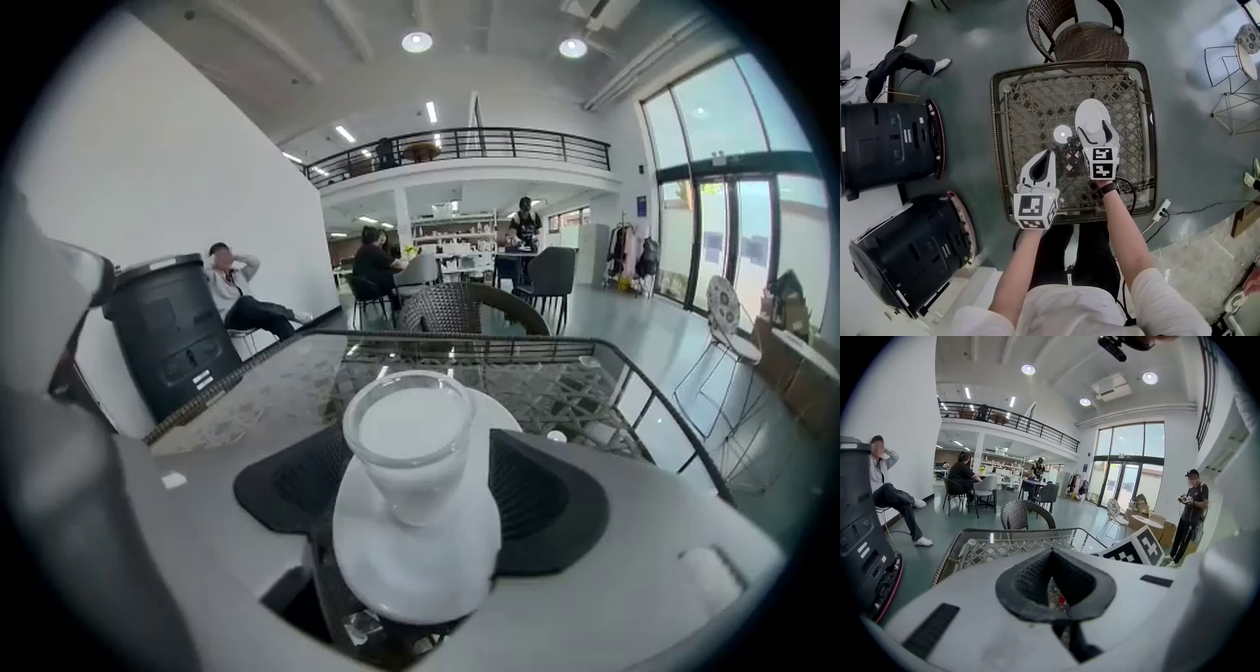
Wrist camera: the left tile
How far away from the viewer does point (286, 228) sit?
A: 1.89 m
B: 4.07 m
A: 1.89 m
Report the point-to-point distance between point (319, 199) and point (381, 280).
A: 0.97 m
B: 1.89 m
B: 1.89 m
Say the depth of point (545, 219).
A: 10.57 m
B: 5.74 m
B: 5.74 m
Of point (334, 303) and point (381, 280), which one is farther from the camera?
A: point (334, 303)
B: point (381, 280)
A: point (334, 303)
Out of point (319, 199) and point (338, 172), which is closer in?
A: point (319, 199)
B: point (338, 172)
A: point (319, 199)
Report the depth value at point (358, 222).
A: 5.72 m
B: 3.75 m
A: 5.72 m
